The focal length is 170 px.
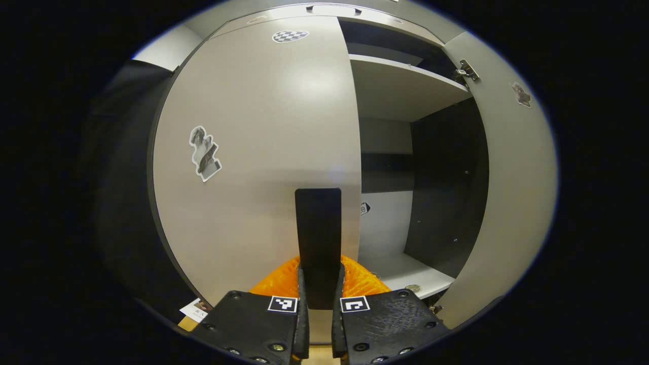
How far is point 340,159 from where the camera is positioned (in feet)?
0.469

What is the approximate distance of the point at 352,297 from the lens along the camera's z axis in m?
0.069

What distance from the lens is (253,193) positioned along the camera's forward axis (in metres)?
0.140

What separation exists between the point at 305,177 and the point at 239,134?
0.080 m

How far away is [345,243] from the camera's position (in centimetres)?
15.0

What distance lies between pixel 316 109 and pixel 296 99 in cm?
2.3

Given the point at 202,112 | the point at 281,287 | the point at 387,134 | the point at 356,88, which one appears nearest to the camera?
the point at 281,287

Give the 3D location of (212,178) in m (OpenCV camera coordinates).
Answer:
(-0.109, -0.007, 0.134)

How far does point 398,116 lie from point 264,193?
40.8cm

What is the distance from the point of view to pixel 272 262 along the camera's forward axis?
0.148m

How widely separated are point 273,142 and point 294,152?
0.023m

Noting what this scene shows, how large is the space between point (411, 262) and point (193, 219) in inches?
19.51

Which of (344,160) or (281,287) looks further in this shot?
(344,160)

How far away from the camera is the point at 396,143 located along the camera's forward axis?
0.413 m

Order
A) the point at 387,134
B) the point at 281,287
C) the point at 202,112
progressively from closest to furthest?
the point at 281,287 < the point at 202,112 < the point at 387,134

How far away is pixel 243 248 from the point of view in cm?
14.4

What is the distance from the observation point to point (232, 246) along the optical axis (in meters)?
0.143

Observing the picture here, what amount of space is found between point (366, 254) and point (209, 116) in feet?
1.699

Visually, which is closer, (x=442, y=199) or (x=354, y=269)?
(x=354, y=269)

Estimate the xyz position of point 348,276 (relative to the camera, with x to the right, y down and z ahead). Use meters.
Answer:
(0.018, 0.072, 0.094)

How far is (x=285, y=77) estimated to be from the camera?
130mm

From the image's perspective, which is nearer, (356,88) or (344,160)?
(344,160)

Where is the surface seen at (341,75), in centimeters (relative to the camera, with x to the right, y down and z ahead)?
(2.0, -13.2, 13.5)
